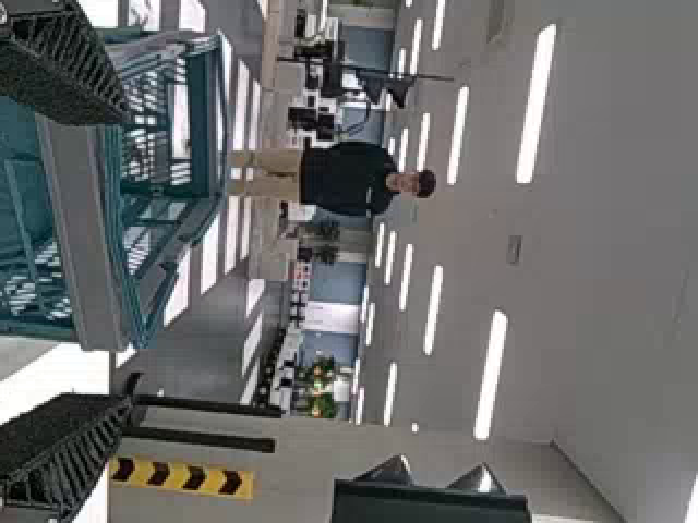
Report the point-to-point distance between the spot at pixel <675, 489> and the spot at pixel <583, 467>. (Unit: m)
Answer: 0.72 m
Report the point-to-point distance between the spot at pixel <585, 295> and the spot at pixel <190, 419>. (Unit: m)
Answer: 2.64 m
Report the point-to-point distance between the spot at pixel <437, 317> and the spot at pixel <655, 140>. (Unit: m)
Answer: 4.20 m
